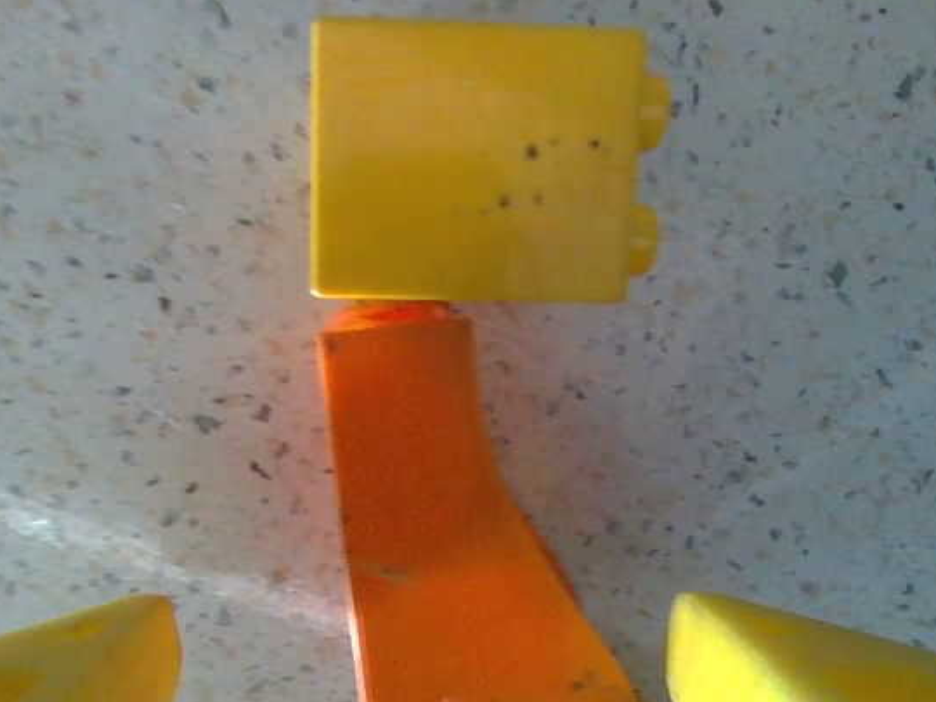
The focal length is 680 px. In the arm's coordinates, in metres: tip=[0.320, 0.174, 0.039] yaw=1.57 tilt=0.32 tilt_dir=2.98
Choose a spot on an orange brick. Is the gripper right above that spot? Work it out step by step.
Orange brick: at (451, 560)
Spot straight below the gripper: (417, 610)
Gap right in the image ≈ 0.005 m
Gap up in the image ≈ 0.007 m
Image right, in the arm's axes = (cos(yaw), sin(yaw)) = (cos(1.57), sin(1.57)) = (0.001, 1.000)
Image up, in the arm's axes = (-sin(yaw), cos(yaw)) = (-1.000, 0.001)
Move = gap right × image right + gap up × image up = 0.005 × (0.001, 1.000) + 0.007 × (-1.000, 0.001) = (-0.007, 0.005) m
Target = tip + move = (0.320, 0.174) + (-0.007, 0.005) = (0.313, 0.179) m
Length of the move = √((-0.007)² + 0.005²) = 0.009 m
Lined up (within 0.02 m)? 0.009 < 0.02, so yes
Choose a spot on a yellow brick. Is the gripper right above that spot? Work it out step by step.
Yellow brick: at (477, 162)
Spot straight below the gripper: (417, 610)
Gap right in the image ≈ 0.006 m
Gap up in the image ≈ 0.061 m
Image right, in the arm's axes = (cos(yaw), sin(yaw)) = (cos(1.57), sin(1.57)) = (0.001, 1.000)
Image up, in the arm's axes = (-sin(yaw), cos(yaw)) = (-1.000, 0.001)
Move = gap right × image right + gap up × image up = 0.006 × (0.001, 1.000) + 0.061 × (-1.000, 0.001) = (-0.061, 0.006) m
Target = tip + move = (0.320, 0.174) + (-0.061, 0.006) = (0.259, 0.180) m
Length of the move = √((-0.061)² + 0.006²) = 0.061 m
Lined up (within 0.02 m)? 0.061 ≥ 0.02, so no
